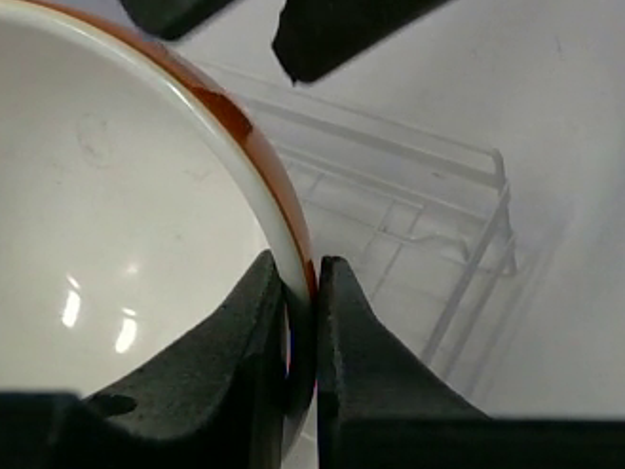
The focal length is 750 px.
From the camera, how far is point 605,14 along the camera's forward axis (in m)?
0.57

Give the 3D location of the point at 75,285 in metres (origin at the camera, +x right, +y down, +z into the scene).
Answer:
(-0.057, 0.012, 0.183)

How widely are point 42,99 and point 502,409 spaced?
35.6 centimetres

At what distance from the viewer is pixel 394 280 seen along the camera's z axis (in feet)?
1.66

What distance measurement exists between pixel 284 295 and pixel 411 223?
1.334 ft

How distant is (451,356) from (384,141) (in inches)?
7.04

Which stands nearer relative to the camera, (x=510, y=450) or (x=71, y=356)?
(x=510, y=450)

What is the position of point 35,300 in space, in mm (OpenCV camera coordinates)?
(-67, 16, 183)

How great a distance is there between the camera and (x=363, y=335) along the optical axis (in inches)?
3.96

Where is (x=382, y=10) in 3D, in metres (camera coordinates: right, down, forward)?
(0.018, -0.058, 0.188)

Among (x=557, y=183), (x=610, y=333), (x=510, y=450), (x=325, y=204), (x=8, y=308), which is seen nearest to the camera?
(x=510, y=450)

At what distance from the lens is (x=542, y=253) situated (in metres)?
0.48

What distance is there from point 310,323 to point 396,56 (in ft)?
1.75

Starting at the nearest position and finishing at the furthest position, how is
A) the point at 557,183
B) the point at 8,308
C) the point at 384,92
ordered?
1. the point at 8,308
2. the point at 557,183
3. the point at 384,92

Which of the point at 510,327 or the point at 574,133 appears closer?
the point at 510,327

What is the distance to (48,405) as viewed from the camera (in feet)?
0.11

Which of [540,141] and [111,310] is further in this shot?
[540,141]

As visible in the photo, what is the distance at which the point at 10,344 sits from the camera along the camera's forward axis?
0.18m

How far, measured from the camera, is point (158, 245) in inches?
6.95

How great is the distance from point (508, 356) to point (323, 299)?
1.192 feet

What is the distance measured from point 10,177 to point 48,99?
0.082ft

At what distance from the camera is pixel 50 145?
0.552 ft

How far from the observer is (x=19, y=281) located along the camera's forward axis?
0.18 meters
